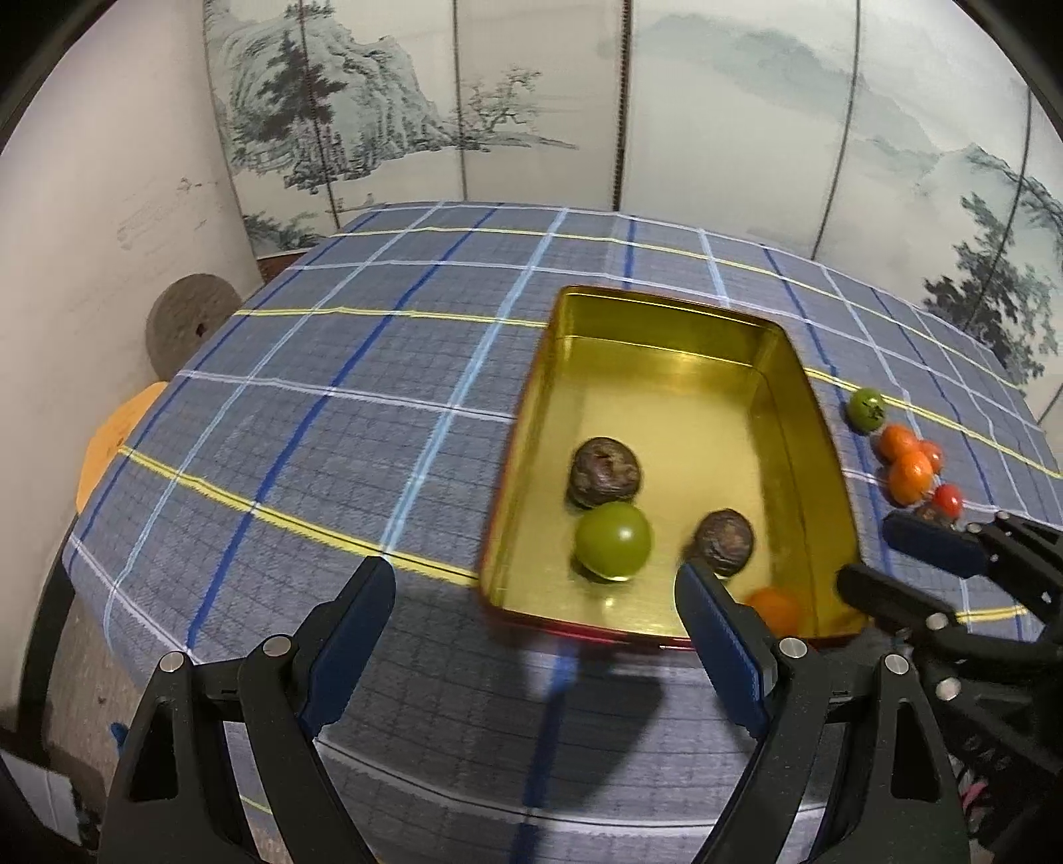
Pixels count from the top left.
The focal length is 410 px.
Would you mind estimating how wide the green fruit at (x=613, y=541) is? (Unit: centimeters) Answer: Probably around 3.6 centimeters.
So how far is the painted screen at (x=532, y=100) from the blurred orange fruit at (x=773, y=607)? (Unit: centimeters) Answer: Estimated: 106.2 centimeters.
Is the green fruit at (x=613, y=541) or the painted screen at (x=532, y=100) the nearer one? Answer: I'd say the green fruit.
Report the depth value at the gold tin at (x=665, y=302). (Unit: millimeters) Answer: About 277 millimeters from the camera.
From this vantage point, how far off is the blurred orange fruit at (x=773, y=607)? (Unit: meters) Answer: Roughly 0.158 meters from the viewpoint.
